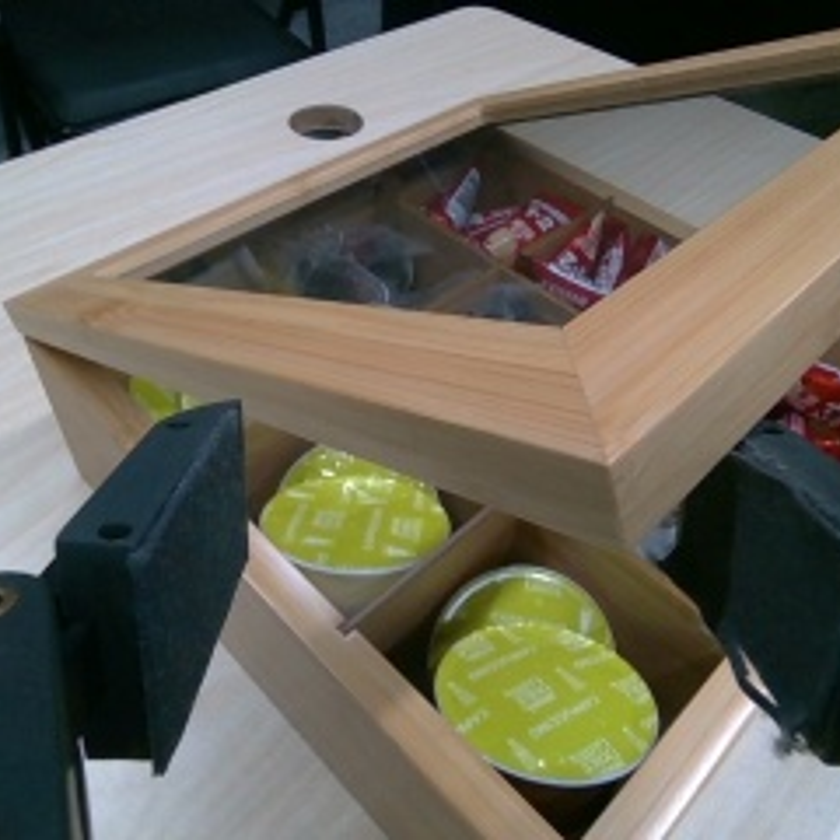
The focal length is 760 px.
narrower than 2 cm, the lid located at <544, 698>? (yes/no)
No
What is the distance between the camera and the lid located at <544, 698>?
Its depth is about 7.1 in.
